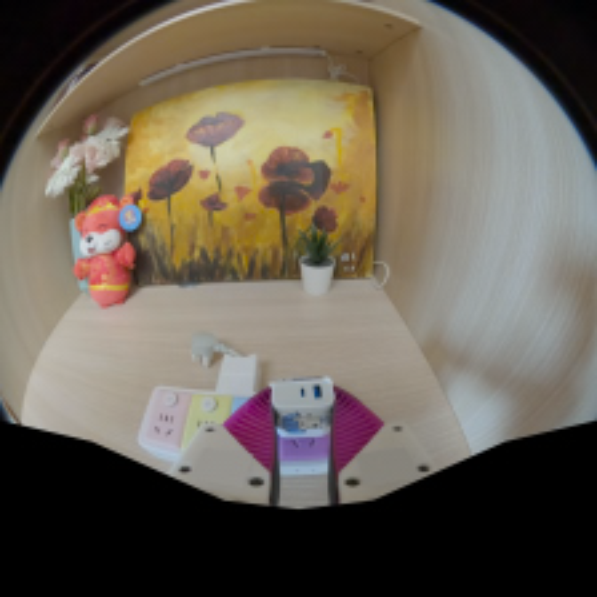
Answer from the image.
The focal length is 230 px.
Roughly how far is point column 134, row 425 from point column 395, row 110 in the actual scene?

My estimate is 0.629 m.

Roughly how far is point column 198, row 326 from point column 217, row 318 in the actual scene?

My estimate is 0.035 m.

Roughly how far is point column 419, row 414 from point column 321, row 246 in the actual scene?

My estimate is 0.309 m.

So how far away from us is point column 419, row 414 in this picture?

Depth: 0.229 m.

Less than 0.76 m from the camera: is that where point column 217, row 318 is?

yep

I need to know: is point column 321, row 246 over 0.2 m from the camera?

yep

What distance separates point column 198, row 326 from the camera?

Its depth is about 0.361 m.

